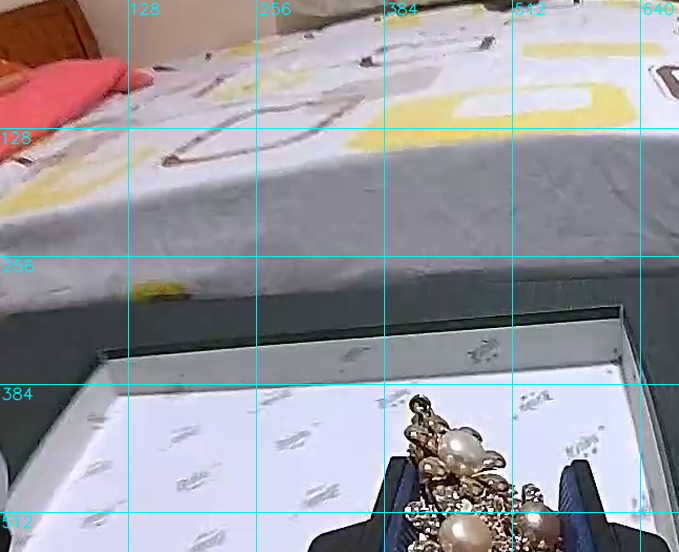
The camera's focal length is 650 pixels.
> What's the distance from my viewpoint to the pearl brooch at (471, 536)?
Roughly 4.3 inches.
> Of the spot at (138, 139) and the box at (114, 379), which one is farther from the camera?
The spot at (138, 139), I'd say.
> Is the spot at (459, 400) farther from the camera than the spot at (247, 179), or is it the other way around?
The spot at (247, 179) is further.
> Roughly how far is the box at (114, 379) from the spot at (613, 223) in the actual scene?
~14.9 inches
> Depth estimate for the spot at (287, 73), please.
The depth is 46.1 inches.
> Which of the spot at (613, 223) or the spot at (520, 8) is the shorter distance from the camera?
I'd say the spot at (613, 223).
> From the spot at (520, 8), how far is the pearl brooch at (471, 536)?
approx 69.0 inches
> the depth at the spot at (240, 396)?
I'd estimate 15.2 inches.
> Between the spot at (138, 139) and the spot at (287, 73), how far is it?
Around 13.5 inches, point to point.
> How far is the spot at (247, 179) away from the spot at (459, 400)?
They're about 12.8 inches apart.
